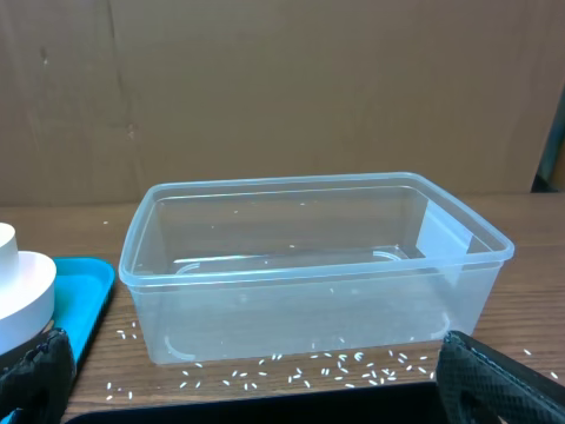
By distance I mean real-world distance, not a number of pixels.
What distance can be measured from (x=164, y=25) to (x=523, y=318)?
55.1cm

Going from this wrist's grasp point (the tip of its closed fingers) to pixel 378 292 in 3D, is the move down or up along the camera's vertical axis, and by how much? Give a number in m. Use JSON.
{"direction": "down", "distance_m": 0.030}

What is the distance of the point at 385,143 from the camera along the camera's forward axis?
626 mm

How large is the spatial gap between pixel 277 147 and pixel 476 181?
1.147 feet

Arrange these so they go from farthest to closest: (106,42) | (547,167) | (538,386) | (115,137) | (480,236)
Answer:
(547,167)
(115,137)
(106,42)
(480,236)
(538,386)

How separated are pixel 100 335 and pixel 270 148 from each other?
372mm

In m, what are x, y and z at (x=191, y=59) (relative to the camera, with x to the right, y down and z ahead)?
(-0.130, -0.218, 0.534)

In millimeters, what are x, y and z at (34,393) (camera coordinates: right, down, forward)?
(-52, 38, 76)

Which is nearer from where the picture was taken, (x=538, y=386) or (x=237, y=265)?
(x=538, y=386)

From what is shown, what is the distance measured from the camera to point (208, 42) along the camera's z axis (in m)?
0.527

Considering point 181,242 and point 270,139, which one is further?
point 270,139

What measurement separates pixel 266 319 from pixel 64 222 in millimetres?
407

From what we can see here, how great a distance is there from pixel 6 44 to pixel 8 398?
603 mm

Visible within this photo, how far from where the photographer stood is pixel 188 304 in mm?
288

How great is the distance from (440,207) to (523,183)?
1.204ft

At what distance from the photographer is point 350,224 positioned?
0.482m

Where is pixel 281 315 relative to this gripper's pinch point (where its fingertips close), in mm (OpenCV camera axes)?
(7, 49, 216)

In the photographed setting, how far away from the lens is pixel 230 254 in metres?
0.474

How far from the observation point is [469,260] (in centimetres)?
31.0

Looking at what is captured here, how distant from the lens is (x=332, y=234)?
19.09 inches

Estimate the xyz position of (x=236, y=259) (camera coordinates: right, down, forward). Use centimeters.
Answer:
(-5.8, 5.9, 47.3)

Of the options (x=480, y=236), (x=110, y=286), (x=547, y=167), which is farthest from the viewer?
(x=547, y=167)

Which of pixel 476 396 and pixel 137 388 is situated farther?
pixel 137 388

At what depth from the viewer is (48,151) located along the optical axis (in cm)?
56.9

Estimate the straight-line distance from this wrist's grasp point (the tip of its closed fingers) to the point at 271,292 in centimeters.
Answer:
20.3

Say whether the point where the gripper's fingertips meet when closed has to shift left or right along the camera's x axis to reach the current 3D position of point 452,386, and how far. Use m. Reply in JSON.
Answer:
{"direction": "right", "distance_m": 0.047}

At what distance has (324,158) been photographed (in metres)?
0.626
